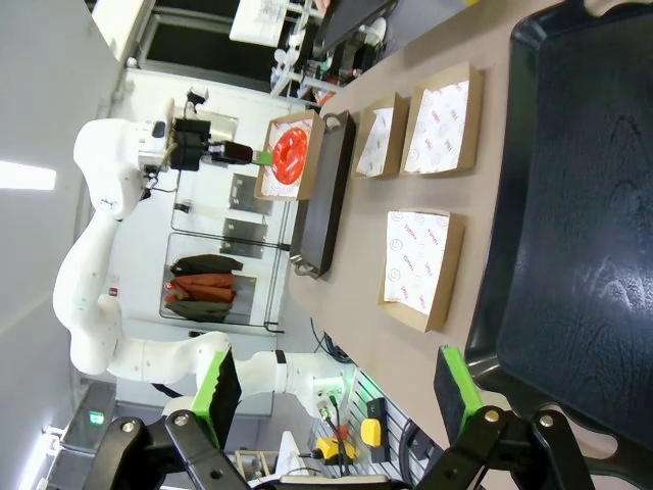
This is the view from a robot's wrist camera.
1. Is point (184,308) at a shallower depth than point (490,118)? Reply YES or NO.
NO.
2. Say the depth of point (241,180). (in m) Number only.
4.15
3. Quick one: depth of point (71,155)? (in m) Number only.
2.82
